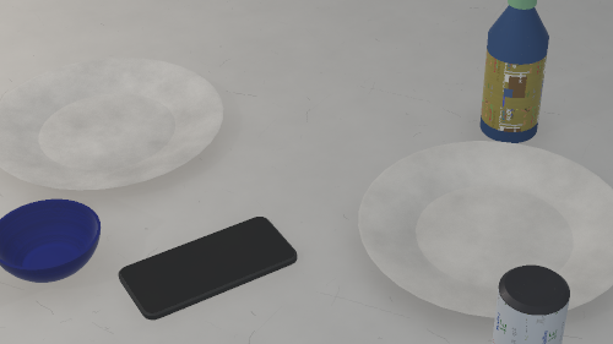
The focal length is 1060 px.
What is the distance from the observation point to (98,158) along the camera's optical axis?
1134mm

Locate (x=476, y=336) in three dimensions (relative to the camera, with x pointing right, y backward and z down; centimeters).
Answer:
(14.8, -91.5, 14.4)

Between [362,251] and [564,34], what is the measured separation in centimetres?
49.0

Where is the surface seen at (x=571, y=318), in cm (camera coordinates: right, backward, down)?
(23.7, -92.8, 13.1)

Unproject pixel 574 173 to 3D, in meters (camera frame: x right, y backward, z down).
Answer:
(0.275, -1.068, 0.001)

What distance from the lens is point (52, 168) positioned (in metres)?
1.115

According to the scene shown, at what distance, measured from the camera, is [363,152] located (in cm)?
113.7

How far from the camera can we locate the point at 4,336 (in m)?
0.936

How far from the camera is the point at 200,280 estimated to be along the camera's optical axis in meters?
0.971

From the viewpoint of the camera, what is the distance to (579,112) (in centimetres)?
118.9

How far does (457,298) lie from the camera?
933 millimetres

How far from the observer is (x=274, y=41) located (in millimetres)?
1331

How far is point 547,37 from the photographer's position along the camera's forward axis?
1.088 m
